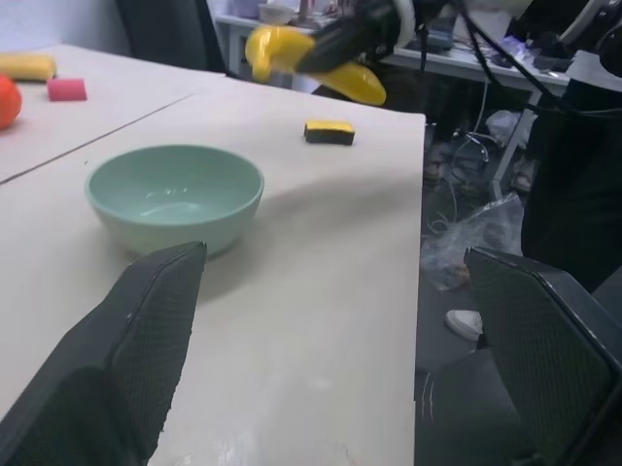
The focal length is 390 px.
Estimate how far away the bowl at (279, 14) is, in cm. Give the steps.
Physical span ≈ 12.7 cm
Edge pixels: (259, 14), (294, 14)
Span in the image = 294 − 259 = 35 px
Distance = focal length × physical span ÷ span in the image = 390 × 12.7 ÷ 35 = 141.5 cm
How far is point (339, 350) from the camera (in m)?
0.245
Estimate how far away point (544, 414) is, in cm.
6.9
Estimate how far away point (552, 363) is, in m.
0.067
